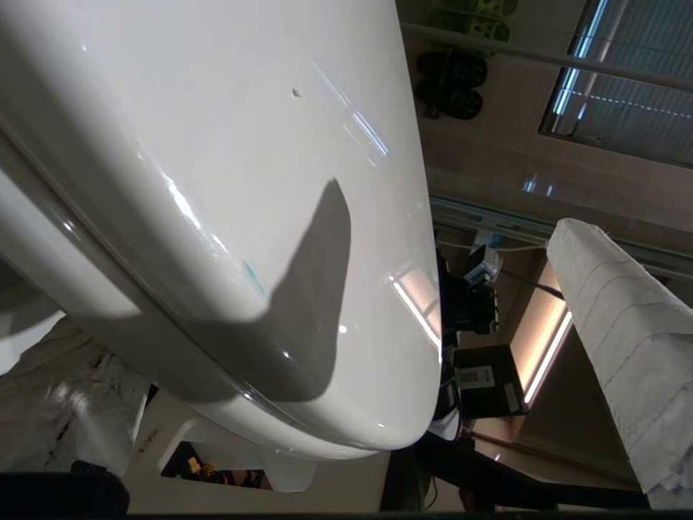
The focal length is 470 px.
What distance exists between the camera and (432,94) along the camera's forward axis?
1.673m

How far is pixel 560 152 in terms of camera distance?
1666mm

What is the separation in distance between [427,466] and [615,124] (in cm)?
160.8

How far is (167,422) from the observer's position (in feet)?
1.430

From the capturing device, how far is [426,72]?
5.413 ft

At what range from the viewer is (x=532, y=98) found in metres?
1.630

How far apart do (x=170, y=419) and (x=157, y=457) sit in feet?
0.142

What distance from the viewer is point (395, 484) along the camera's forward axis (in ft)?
1.156

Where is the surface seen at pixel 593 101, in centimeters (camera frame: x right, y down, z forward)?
(81.8, -52.6, 160.2)

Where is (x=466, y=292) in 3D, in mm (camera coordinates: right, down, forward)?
(156, 43, 622)

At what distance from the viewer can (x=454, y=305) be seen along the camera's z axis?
63.5 cm

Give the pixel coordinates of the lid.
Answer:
[185,145]

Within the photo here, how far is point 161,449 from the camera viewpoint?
40.9 centimetres
